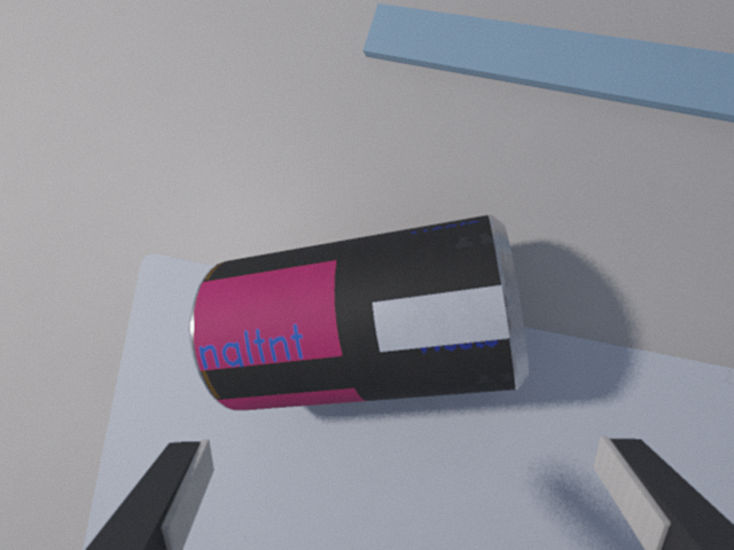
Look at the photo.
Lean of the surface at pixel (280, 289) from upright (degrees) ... 66
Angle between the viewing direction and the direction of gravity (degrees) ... 16
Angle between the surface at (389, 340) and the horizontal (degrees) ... 17
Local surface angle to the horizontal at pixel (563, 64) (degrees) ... 0
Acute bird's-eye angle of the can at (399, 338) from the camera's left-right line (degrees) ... 7
